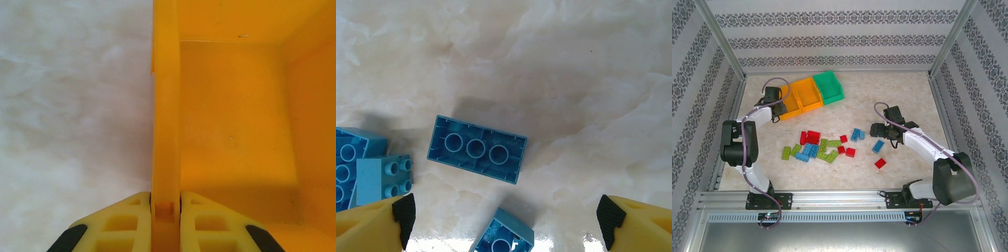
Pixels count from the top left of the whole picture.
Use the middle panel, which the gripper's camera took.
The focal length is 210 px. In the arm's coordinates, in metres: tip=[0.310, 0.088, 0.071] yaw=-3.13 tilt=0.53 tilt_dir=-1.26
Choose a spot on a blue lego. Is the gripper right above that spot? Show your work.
Blue lego: at (477, 149)
Going straight down, the gripper lands at: (515, 185)
Error right in the picture ~ -0.027 m
Error up in the picture ~ 0.023 m
Picture right, in the arm's axes = (cos(yaw), sin(yaw)) = (cos(-3.13), sin(-3.13)) = (-1.000, -0.012)
Picture up, in the arm's axes = (-sin(yaw), cos(yaw)) = (0.012, -1.000)
Move = error right * picture right + error up * picture up = -0.027 * (-1.000, -0.012) + 0.023 * (0.012, -1.000) = (0.027, -0.023) m
Goal = tip + move = (0.310, 0.088) + (0.027, -0.023) = (0.337, 0.065) m
Length of the move = sqrt(0.027**2 + (-0.023)**2) = 0.035 m
Lined up (within 0.02 m)? 0.035 >= 0.02, so no
